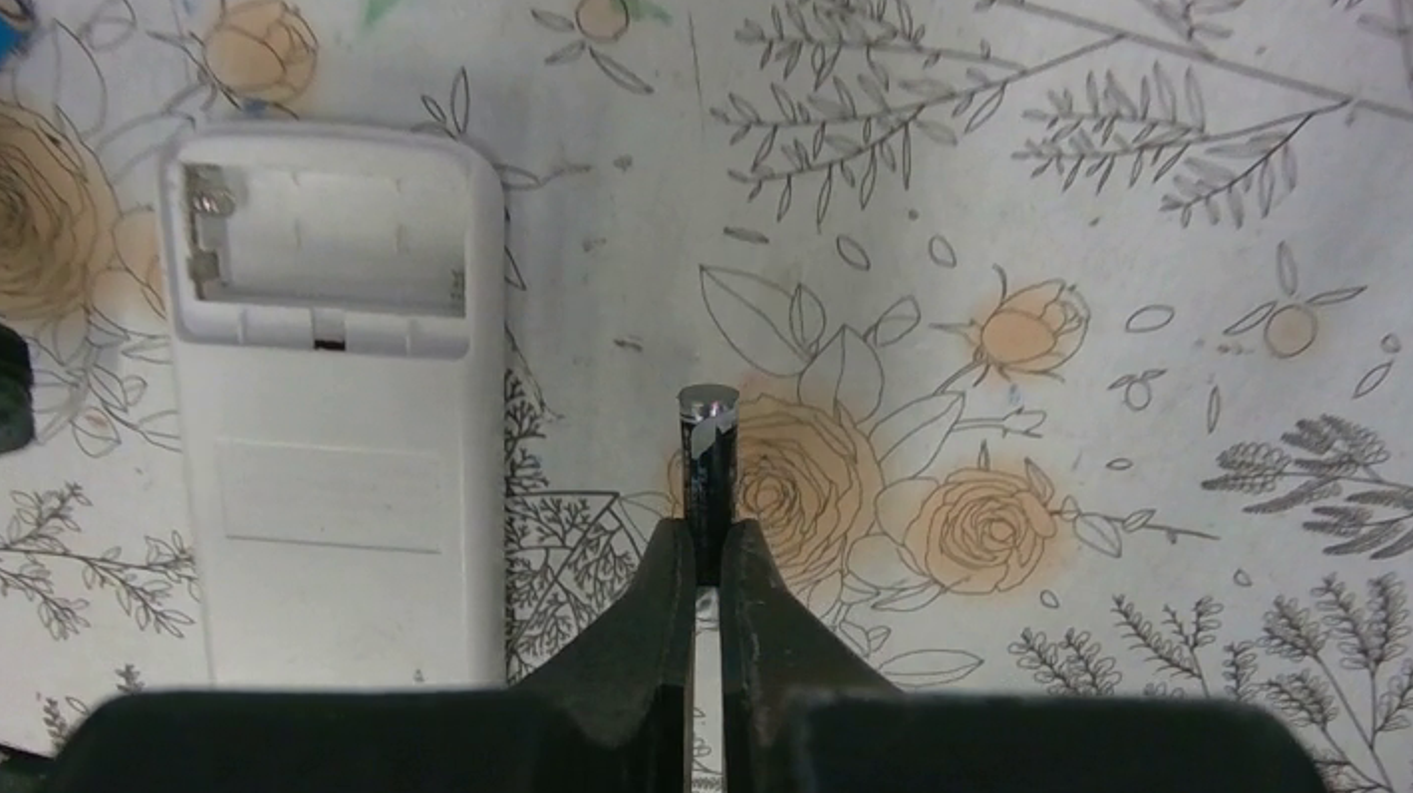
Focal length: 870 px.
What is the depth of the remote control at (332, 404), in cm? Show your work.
True span ≈ 5.4 cm
Edges: (178, 404), (503, 404)
Apparent span = 503 - 178 = 325 px
Depth = focal length × true span / apparent span = 870 × 5.4 / 325 = 14.5 cm
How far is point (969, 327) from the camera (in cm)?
15.4
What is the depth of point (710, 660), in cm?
8.6
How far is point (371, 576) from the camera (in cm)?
15.0
